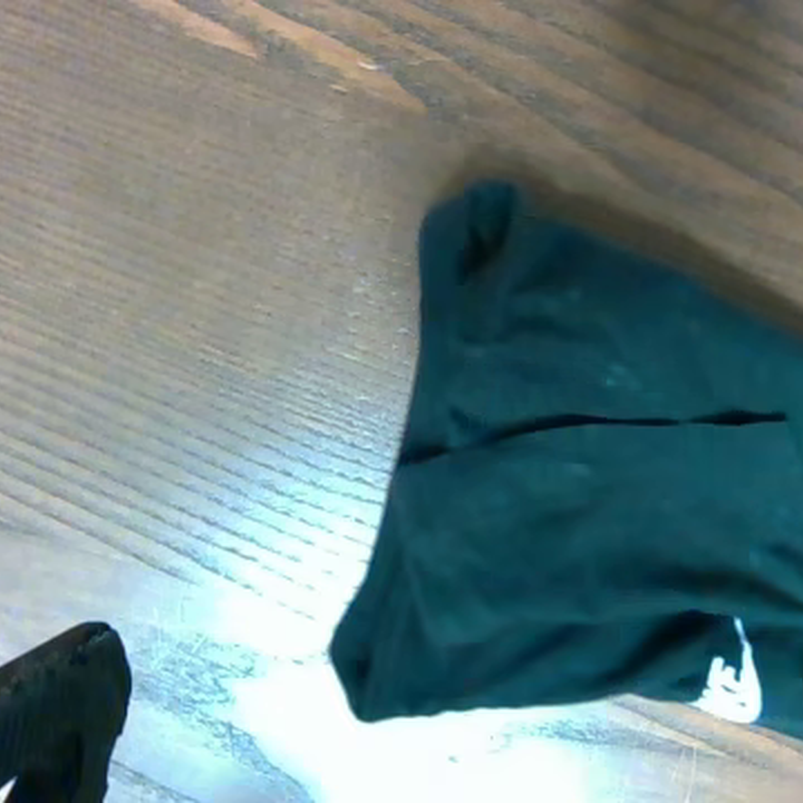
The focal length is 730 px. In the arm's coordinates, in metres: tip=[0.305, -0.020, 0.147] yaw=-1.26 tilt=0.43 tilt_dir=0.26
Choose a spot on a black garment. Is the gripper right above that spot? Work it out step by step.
Black garment: pixel (674, 476)
Where the gripper would land: (457, 489)
Offset right in the picture ≈ 0.074 m
Offset up in the picture ≈ 0.006 m
Picture right, in the arm's axes = (cos(yaw), sin(yaw)) = (cos(-1.26), sin(-1.26)) = (0.306, -0.952)
Picture up, in the arm's axes = (-sin(yaw), cos(yaw)) = (0.952, 0.306)
Move = offset right × picture right + offset up × picture up = 0.074 × (0.306, -0.952) + 0.006 × (0.952, 0.306) = (0.028, -0.069) m
Target = tip + move = (0.305, -0.020) + (0.028, -0.069) = (0.333, -0.089) m
Length of the move = √(0.028² + (-0.069)²) = 0.074 m
Lined up (within 0.02 m)? 0.074 ≥ 0.02, so no
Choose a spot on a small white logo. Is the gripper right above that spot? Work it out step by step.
Small white logo: pixel (728, 701)
Where the gripper would land: (457, 489)
Offset right in the picture ≈ 0.097 m
Offset up in the picture ≈ -0.076 m
Picture right, in the arm's axes = (cos(yaw), sin(yaw)) = (cos(-1.26), sin(-1.26)) = (0.306, -0.952)
Picture up, in the arm's axes = (-sin(yaw), cos(yaw)) = (0.952, 0.306)
Move = offset right × picture right + offset up × picture up = 0.097 × (0.306, -0.952) + (-0.076) × (0.952, 0.306) = (-0.043, -0.116) m
Target = tip + move = (0.305, -0.020) + (-0.043, -0.116) = (0.262, -0.136) m
Length of the move = √((-0.043)² + (-0.116)²) = 0.124 m
Lined up (within 0.02 m)? 0.124 ≥ 0.02, so no
